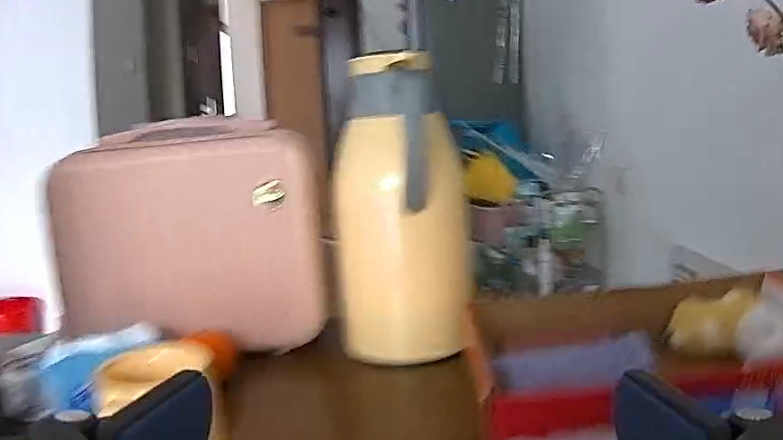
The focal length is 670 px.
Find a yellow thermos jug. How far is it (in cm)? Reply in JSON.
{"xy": [401, 220], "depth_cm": 64.4}
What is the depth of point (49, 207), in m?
0.636
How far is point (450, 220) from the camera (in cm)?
66.6
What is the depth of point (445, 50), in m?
3.247
